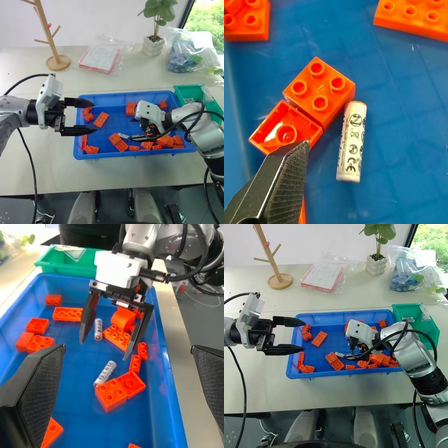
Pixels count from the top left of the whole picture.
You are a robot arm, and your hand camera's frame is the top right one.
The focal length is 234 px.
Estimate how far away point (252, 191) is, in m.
0.065
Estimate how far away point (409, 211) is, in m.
0.137
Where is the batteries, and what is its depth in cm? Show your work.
Pixel: (353, 142)
Endpoints: (347, 181), (355, 101)
Span in the image = sqrt((355 - 347)^2 + (181 - 101)^2) = 80 px
Physical span ≈ 4.8 cm
Depth = focal length * physical span / span in the image = 234 * 4.8 / 80 = 14.0 cm
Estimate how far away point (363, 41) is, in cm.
16.8
